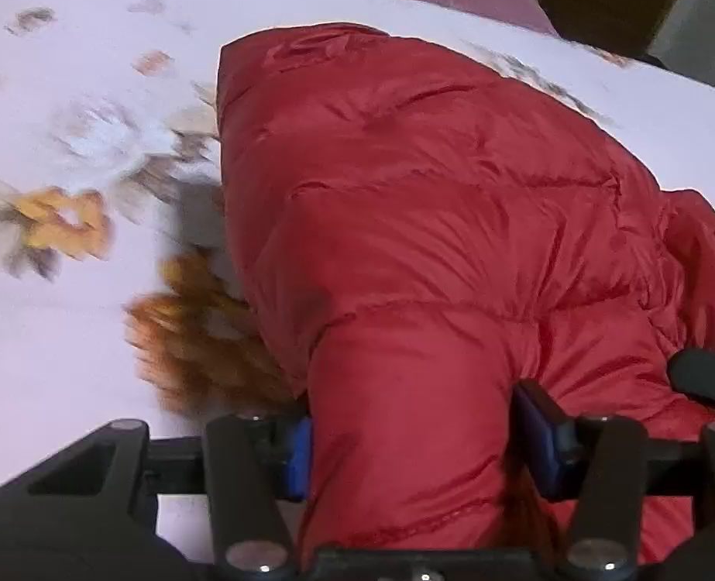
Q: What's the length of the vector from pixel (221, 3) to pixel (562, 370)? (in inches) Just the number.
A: 19.8
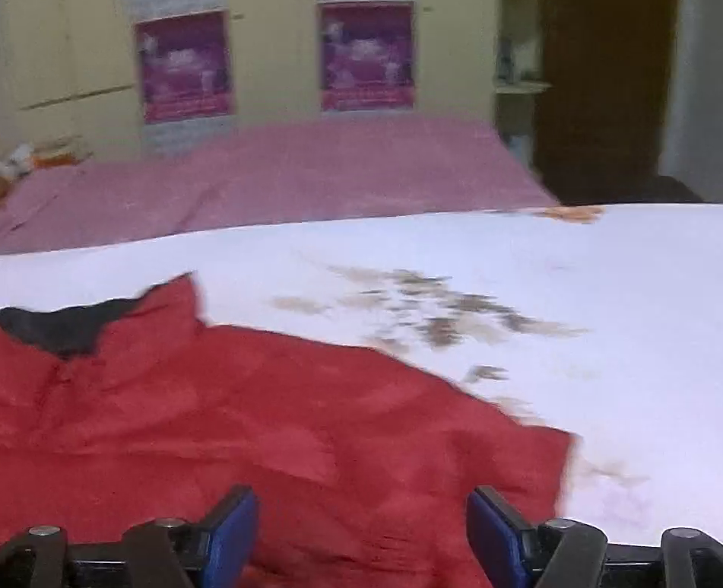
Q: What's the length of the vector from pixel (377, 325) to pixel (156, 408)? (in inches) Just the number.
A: 6.0
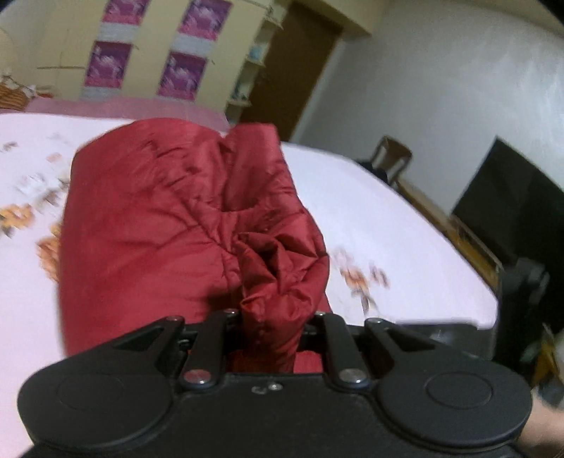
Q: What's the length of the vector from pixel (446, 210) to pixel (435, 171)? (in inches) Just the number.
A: 13.9
